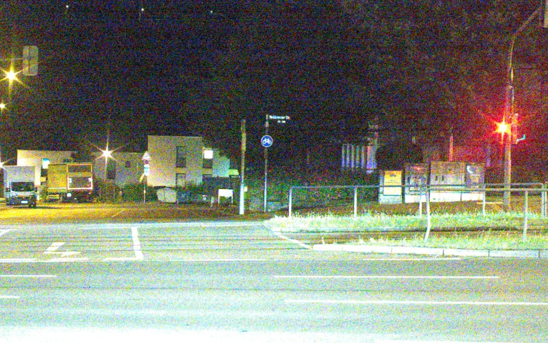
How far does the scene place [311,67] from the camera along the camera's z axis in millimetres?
58066

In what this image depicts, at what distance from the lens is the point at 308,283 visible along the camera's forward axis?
19.4 metres

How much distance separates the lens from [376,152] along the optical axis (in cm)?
6515

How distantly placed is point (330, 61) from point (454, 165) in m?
7.81

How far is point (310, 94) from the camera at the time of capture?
58.4m

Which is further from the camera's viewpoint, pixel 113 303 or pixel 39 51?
pixel 39 51

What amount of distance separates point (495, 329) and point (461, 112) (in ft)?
120

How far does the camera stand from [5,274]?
20337 millimetres

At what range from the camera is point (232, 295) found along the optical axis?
17.9m

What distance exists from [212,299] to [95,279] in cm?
311

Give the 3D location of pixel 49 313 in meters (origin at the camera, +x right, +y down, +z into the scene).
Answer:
(-2.34, 1.46, 15.54)

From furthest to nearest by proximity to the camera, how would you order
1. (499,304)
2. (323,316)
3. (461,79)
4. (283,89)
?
(283,89) → (461,79) → (499,304) → (323,316)

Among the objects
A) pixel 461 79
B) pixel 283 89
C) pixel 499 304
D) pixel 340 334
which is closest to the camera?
pixel 340 334

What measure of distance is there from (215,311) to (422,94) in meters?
39.4

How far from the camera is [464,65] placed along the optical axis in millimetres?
51667

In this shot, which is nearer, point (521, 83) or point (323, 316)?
point (323, 316)

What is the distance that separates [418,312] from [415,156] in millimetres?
45414

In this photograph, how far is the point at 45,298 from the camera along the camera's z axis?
671 inches

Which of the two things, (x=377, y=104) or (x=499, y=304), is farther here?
(x=377, y=104)

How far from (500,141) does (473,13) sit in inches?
210

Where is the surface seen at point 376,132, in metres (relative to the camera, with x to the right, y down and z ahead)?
(4.06, -1.53, 59.60)

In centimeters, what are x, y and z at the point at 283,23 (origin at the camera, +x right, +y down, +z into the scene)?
(37, -577, 5908)

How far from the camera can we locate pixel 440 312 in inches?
639
